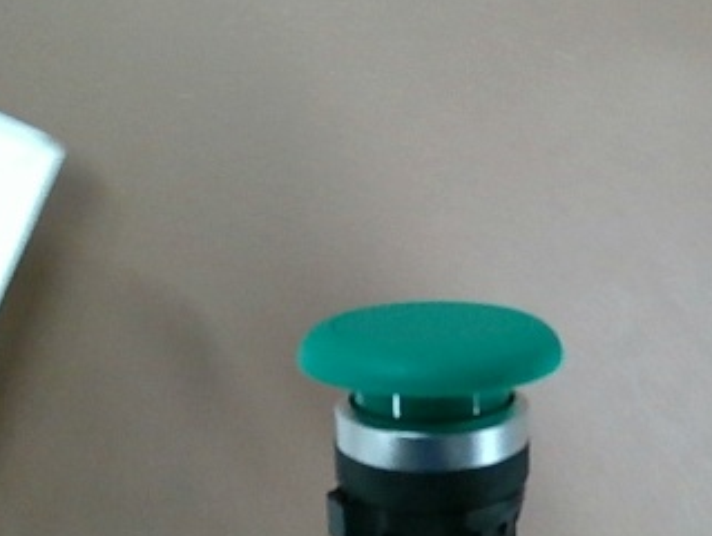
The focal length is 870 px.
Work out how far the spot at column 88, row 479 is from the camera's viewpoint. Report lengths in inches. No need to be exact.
16 inches
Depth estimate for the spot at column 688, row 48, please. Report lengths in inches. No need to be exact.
14 inches
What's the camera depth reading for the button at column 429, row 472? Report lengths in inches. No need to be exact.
5 inches
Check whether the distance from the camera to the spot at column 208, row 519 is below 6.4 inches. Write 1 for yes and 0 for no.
0
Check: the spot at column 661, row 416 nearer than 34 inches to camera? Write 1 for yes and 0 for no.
1
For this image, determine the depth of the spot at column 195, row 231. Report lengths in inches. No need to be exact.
16 inches
